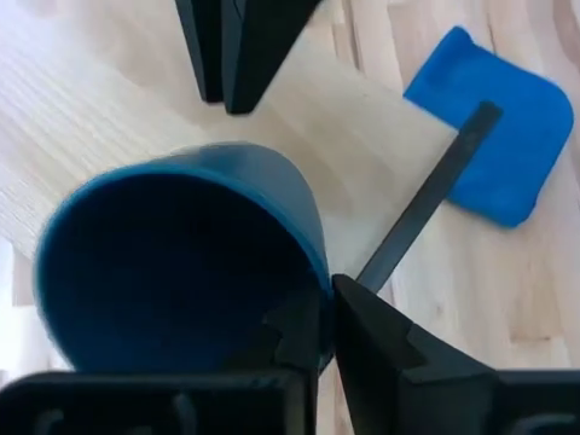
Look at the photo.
> the camera and the surface at (x=44, y=119) more than 180 mm apart? Reply YES or NO.
YES.
> What distance separates the surface at (x=32, y=336) from the camera? Report lengths in millimetres. Just the number.
353
> Depth-wise, the surface at (x=79, y=150) or the surface at (x=425, y=359): which comes first?
surface at (x=425, y=359)
> Find the depth of the surface at (x=180, y=203). Report lengths in millimetres. Just the number.
162
> I need to know which of the surface at (x=189, y=108) and the surface at (x=216, y=198) is farther from the camera.
surface at (x=189, y=108)
> Between the surface at (x=189, y=108) and the surface at (x=216, y=198), what's the distance? Report lengths in millimetres. Just the number.
78
